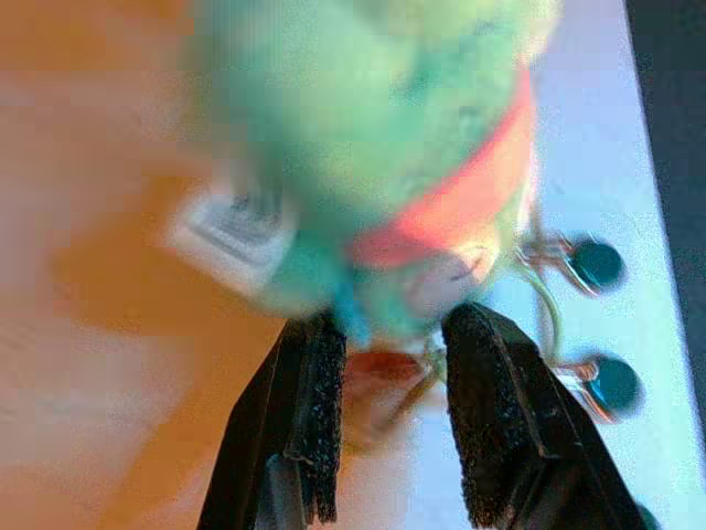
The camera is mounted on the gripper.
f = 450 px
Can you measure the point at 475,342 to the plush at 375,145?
Around 0.043 meters.
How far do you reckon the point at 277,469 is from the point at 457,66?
Roughly 0.068 meters.
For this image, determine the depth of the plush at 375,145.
It's 0.068 meters away.
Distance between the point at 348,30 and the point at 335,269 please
I'd say 0.039 meters.
